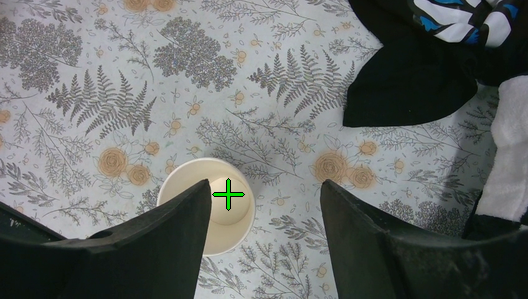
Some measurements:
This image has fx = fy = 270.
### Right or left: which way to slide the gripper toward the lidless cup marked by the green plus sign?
left

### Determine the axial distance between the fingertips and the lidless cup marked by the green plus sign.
approximately 0.100 m

